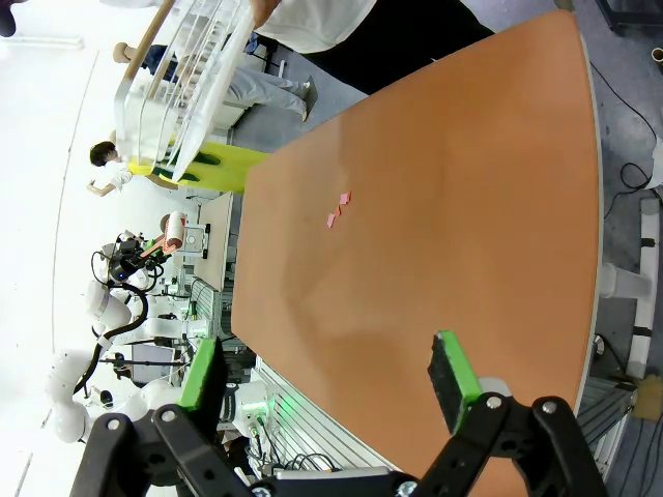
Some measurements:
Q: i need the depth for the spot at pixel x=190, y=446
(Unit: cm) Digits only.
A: 8.8
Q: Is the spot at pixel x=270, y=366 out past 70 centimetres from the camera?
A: Yep
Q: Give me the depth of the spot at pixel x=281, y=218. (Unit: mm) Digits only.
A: 981
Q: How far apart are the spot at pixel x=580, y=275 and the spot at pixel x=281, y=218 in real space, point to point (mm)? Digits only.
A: 784
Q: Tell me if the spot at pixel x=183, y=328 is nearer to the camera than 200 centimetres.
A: Nope
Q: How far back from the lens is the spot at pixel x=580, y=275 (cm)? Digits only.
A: 30.0
